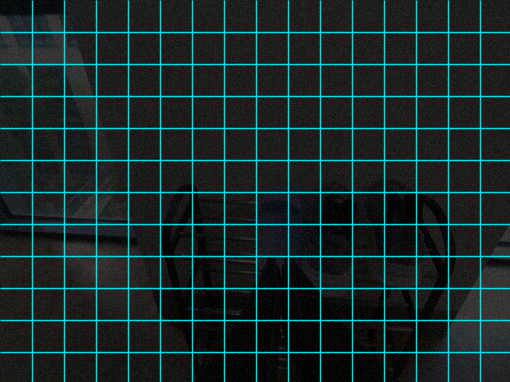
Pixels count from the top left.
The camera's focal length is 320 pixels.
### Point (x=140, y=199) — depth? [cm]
approx. 77.1 centimeters

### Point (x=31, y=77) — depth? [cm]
approx. 109.1 centimeters

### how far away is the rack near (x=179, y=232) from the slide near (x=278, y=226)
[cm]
approx. 19.6 centimeters

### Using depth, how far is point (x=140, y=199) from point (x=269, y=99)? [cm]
approx. 40.1 centimeters

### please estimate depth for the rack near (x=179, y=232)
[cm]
approx. 62.6 centimeters

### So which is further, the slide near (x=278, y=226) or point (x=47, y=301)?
point (x=47, y=301)

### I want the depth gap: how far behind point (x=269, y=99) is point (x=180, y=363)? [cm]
approx. 33.3 centimeters

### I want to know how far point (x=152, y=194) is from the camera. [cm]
approx. 75.6 centimeters

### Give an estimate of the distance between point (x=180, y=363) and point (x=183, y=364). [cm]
approx. 0.8 centimeters

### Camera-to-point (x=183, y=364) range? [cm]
approx. 92.7 centimeters

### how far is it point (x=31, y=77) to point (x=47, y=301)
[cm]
approx. 78.9 centimeters

